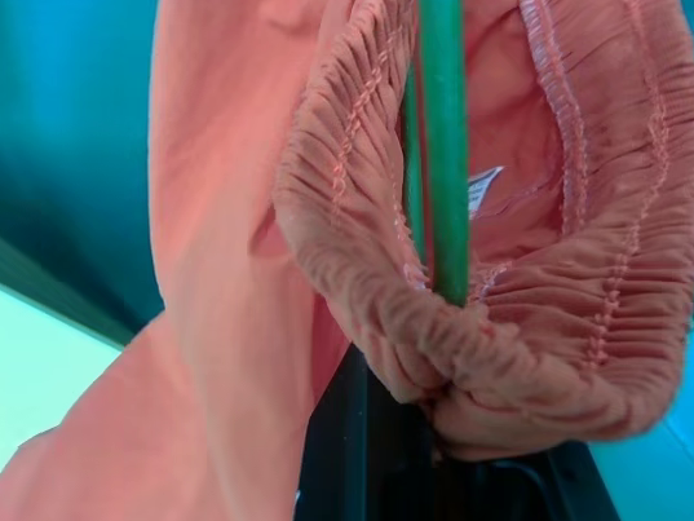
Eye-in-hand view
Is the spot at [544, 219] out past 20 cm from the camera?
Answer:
No
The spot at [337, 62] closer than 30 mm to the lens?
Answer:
No
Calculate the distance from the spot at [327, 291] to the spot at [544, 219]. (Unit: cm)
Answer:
5.9
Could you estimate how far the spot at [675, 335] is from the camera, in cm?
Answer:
6.0
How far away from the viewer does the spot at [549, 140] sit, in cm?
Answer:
10.6
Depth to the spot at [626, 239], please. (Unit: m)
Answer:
0.071
